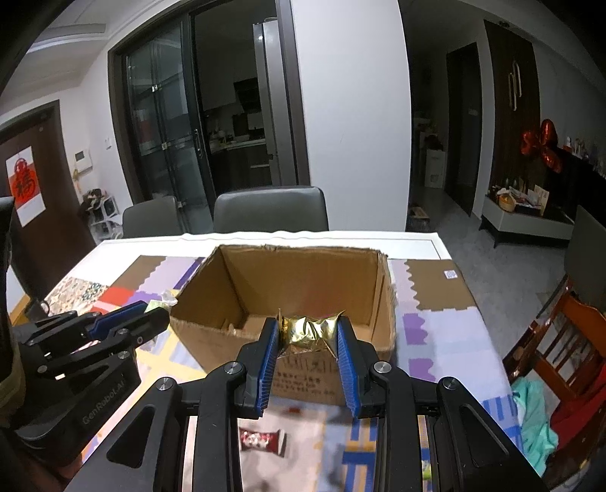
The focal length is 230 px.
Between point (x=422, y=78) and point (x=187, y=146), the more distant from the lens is point (x=422, y=78).
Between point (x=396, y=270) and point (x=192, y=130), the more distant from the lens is point (x=192, y=130).
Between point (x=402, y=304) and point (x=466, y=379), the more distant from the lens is point (x=402, y=304).
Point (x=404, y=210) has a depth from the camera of 1.33 meters.
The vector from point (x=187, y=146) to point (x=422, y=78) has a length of 3.48 meters.
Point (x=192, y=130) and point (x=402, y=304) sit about 1.63 meters from each other.
